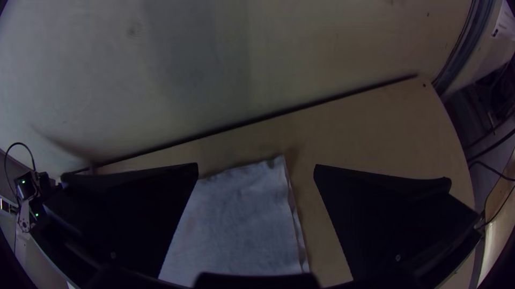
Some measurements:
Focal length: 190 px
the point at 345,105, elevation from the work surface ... 0 millimetres
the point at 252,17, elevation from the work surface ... 144 millimetres
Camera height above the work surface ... 226 millimetres
